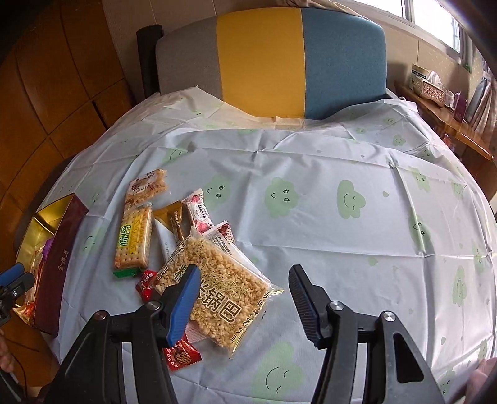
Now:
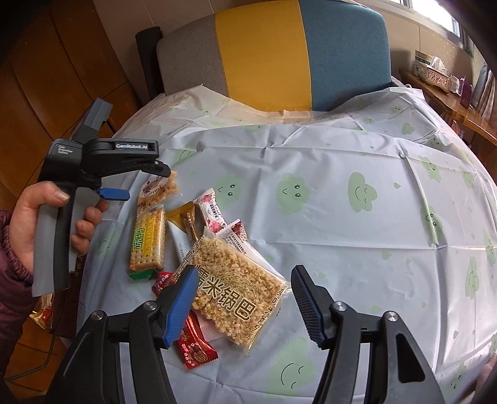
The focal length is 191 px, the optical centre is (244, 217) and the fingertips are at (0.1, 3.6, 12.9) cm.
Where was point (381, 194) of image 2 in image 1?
[370, 202]
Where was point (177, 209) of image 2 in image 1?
[165, 208]
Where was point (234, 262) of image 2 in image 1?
[220, 263]
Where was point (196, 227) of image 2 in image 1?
[183, 227]
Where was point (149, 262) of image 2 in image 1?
[134, 259]
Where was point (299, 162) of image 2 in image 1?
[289, 168]
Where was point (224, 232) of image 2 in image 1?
[211, 233]
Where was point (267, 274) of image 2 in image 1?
[253, 276]
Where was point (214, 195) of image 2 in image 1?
[203, 195]
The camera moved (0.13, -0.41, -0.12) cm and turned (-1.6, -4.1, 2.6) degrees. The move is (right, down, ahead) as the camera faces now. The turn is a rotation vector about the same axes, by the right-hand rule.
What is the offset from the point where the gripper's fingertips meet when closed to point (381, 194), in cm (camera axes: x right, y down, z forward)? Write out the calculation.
Match in image 1: (370, 202)
Lens distortion: too large to triangulate
Depth ≈ 21.5 cm
Right of the camera ≈ 19.1 cm
Down from the camera ≈ -3.1 cm
Offset = (right, down, depth) − fingertips = (19.1, -3.1, 21.5) − (0.1, 3.6, 12.9) = (19.0, -6.7, 8.6) cm
Would the fingertips close on that exact spot? no
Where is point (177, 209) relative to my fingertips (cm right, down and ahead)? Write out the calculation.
Match in image 1: (165, 208)
Lens distortion: small
Without the rotation = (165, 208) rotated by (1.6, 4.1, -2.6) degrees = (180, 206)
Disparity in x = 180 − 177 = 3 px, too small to triangulate
Depth ≈ 25.5 cm
Right of the camera ≈ -9.3 cm
Down from the camera ≈ -1.0 cm
Offset = (right, down, depth) − fingertips = (-9.3, -1.0, 25.5) − (0.1, 3.6, 12.9) = (-9.4, -4.6, 12.6) cm
Would the fingertips close on that exact spot? no
